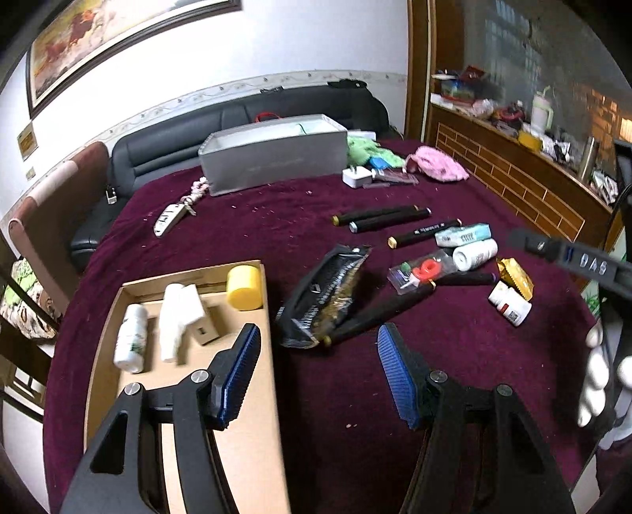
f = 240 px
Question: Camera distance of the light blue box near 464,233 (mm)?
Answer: Estimated at 276 mm.

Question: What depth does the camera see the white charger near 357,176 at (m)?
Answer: 0.427 m.

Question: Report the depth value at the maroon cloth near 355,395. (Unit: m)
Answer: 0.192 m or so.

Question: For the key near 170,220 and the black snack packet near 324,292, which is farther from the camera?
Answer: The key lies farther out.

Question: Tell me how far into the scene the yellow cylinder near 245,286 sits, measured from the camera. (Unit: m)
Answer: About 0.233 m.

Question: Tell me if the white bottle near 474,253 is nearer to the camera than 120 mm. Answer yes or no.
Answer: no

